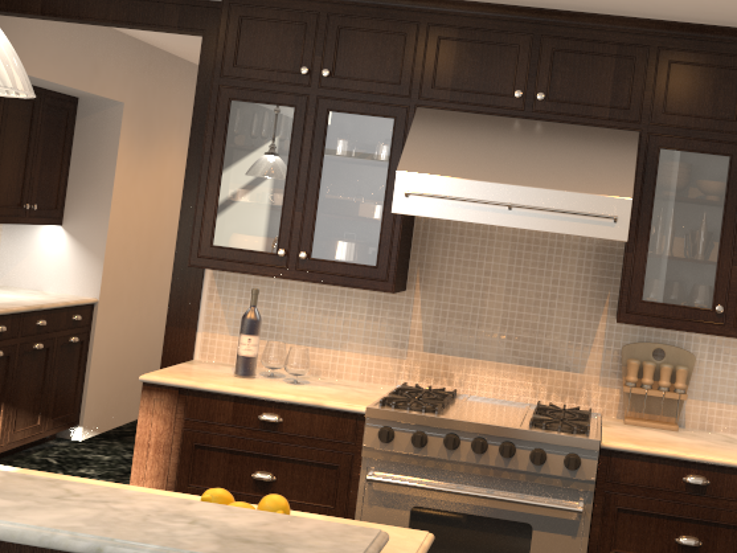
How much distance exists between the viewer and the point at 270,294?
5.33 metres

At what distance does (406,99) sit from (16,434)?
335 cm

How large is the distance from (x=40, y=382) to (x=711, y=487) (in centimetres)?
420

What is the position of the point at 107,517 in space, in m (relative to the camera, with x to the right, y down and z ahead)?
(-0.44, 0.41, 2.06)

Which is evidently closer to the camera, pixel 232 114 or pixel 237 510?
pixel 237 510

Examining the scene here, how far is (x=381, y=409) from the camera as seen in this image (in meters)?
4.55

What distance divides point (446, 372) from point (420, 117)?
1.15 meters

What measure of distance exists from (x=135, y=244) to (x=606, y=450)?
4.47 m

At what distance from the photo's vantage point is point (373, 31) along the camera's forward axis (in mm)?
4899

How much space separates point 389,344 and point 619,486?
127 cm

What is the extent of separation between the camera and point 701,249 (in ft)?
15.3

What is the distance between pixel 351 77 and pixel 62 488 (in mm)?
3014

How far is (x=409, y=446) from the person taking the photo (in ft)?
14.9

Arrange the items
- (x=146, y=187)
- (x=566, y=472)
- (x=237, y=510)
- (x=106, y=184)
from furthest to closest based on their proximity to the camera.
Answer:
(x=146, y=187)
(x=106, y=184)
(x=566, y=472)
(x=237, y=510)

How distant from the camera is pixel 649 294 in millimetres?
4710

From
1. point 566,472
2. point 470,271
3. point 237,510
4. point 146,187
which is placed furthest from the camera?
point 146,187

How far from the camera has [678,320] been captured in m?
4.68

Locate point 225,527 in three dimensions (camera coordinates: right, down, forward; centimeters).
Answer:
(-24, 43, 208)

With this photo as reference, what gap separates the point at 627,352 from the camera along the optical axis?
16.3 feet

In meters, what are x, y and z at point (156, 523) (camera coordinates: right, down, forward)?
(-0.36, 0.42, 2.06)

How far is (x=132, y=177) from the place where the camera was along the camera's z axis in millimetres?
7861

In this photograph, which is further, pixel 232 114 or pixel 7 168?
pixel 7 168

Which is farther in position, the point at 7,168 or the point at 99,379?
the point at 99,379
